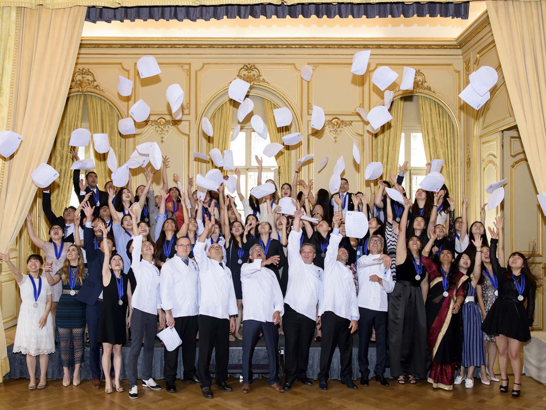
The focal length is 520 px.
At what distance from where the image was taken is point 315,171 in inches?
325

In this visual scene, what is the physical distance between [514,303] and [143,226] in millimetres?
3643

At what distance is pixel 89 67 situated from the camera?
327 inches

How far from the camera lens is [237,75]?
27.1 ft

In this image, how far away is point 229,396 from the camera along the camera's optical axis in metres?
4.72

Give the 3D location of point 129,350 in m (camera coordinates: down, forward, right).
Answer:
(1.40, 5.01, -1.39)

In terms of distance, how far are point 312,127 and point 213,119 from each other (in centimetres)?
164

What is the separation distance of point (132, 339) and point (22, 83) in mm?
2681

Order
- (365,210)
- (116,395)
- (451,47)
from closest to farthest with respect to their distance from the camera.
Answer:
(116,395), (365,210), (451,47)

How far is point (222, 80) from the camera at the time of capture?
27.2 ft

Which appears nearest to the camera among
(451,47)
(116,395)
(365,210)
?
(116,395)

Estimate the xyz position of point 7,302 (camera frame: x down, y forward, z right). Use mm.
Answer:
(1439, 7613, -3912)

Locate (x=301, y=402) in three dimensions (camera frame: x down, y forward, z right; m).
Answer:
(1.74, 4.56, 0.25)

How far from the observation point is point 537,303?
707cm

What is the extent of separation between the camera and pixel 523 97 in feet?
16.2

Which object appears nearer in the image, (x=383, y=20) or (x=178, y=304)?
(x=178, y=304)

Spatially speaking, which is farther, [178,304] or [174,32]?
[174,32]

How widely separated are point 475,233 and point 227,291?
2527 mm

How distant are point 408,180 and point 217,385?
5.18 m

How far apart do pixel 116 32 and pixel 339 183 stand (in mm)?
4664

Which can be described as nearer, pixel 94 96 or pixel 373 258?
pixel 373 258

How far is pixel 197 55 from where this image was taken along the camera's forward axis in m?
8.27

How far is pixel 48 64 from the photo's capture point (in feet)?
16.5
